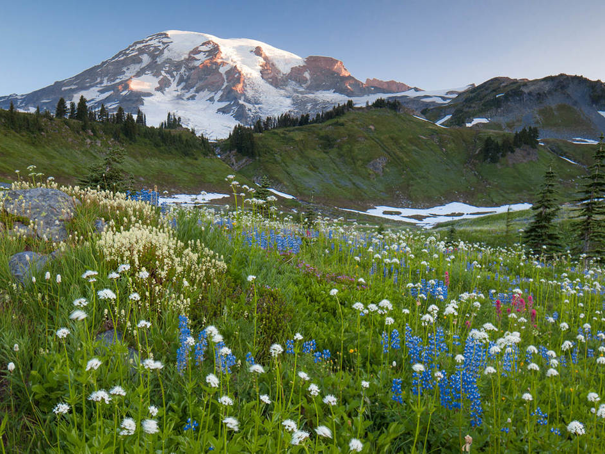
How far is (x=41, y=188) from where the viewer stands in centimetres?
702

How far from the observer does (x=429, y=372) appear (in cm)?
366

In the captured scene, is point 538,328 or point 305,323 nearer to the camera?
point 305,323

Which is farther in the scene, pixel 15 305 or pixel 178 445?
pixel 15 305

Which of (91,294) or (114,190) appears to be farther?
(114,190)

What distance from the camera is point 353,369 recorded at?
4289 millimetres

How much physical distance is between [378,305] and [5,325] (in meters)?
5.14

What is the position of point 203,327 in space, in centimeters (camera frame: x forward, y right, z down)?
(444, -130, 132)

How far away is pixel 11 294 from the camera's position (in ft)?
14.4

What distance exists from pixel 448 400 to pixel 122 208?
691cm

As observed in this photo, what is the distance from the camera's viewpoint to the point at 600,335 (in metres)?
6.26

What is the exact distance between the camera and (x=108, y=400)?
2469 mm

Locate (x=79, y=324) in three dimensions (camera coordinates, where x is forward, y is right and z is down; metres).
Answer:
(3.49, -2.37, 1.04)

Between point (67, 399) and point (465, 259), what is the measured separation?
11539mm

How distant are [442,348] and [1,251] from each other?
6361 mm

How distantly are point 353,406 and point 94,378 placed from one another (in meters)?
2.36

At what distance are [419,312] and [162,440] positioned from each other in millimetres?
4940

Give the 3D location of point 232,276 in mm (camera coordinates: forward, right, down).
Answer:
(5864, -1218, 865)

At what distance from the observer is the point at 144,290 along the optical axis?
4654 mm

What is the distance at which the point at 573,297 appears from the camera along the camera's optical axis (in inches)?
365

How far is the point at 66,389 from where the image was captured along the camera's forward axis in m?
2.86

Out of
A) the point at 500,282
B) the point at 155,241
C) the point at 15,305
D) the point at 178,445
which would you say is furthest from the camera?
the point at 500,282

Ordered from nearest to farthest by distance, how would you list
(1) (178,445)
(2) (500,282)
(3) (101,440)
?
(3) (101,440) < (1) (178,445) < (2) (500,282)
